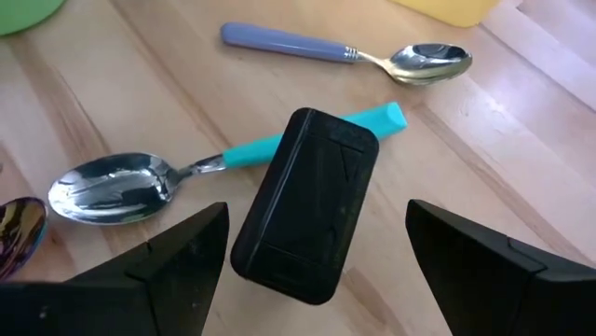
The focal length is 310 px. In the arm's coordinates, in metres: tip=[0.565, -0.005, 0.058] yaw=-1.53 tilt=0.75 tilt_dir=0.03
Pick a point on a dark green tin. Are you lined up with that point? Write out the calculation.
Dark green tin: pixel (307, 205)
Where the gripper would land if it went straight down: (325, 219)
Gap right in the picture ≈ -0.007 m
Gap up in the picture ≈ 0.000 m
Picture right, in the arm's axes = (cos(yaw), sin(yaw)) = (cos(-1.53), sin(-1.53)) = (0.041, -0.999)
Picture up, in the arm's axes = (-sin(yaw), cos(yaw)) = (0.999, 0.041)
Move = gap right × picture right + gap up × picture up = -0.007 × (0.041, -0.999) + 0.000 × (0.999, 0.041) = (0.000, 0.007) m
Target = tip + move = (0.565, -0.005) + (0.000, 0.007) = (0.565, 0.002) m
Distance to move = √(0.000² + 0.007²) = 0.007 m
Lined up (within 0.02 m)? 0.007 < 0.02, so yes
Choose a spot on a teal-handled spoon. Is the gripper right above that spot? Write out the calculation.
Teal-handled spoon: pixel (140, 182)
Where the gripper would land if it went straight down: (325, 219)
Gap right in the picture ≈ -0.091 m
Gap up in the picture ≈ 0.028 m
Picture right, in the arm's axes = (cos(yaw), sin(yaw)) = (cos(-1.53), sin(-1.53)) = (0.041, -0.999)
Picture up, in the arm's axes = (-sin(yaw), cos(yaw)) = (0.999, 0.041)
Move = gap right × picture right + gap up × picture up = -0.091 × (0.041, -0.999) + 0.028 × (0.999, 0.041) = (0.024, 0.092) m
Target = tip + move = (0.565, -0.005) + (0.024, 0.092) = (0.589, 0.087) m
Distance to move = √(0.024² + 0.092²) = 0.095 m
Lined up (within 0.02 m)? 0.095 ≥ 0.02, so no
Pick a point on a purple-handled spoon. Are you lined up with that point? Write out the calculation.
Purple-handled spoon: pixel (325, 49)
Where the gripper would land if it went straight down: (325, 219)
Gap right in the picture ≈ 0.009 m
Gap up in the picture ≈ 0.128 m
Picture right, in the arm's axes = (cos(yaw), sin(yaw)) = (cos(-1.53), sin(-1.53)) = (0.041, -0.999)
Picture up, in the arm's axes = (-sin(yaw), cos(yaw)) = (0.999, 0.041)
Move = gap right × picture right + gap up × picture up = 0.009 × (0.041, -0.999) + 0.128 × (0.999, 0.041) = (0.128, -0.004) m
Target = tip + move = (0.565, -0.005) + (0.128, -0.004) = (0.693, -0.009) m
Distance to move = √(0.128² + (-0.004)²) = 0.128 m
Lined up (within 0.02 m)? 0.128 ≥ 0.02, so no
